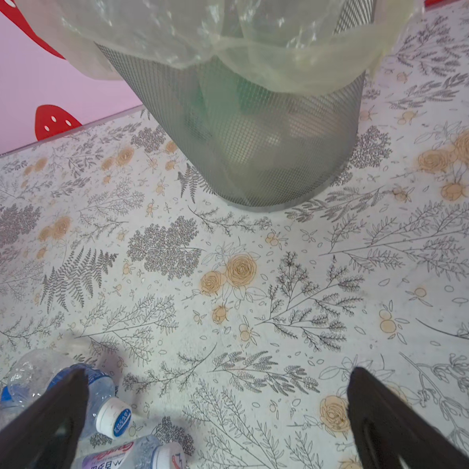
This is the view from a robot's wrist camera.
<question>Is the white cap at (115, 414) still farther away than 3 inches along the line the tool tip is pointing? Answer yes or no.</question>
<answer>Yes.</answer>
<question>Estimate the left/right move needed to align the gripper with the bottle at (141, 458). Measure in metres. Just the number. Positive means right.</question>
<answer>-0.073</answer>
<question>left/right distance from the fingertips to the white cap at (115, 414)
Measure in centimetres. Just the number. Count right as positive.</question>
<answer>-10.7</answer>
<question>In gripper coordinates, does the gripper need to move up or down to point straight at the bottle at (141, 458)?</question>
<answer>down</answer>
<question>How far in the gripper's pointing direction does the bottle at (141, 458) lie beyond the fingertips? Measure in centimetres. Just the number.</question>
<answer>7.3</answer>
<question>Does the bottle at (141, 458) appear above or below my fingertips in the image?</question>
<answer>Below.</answer>
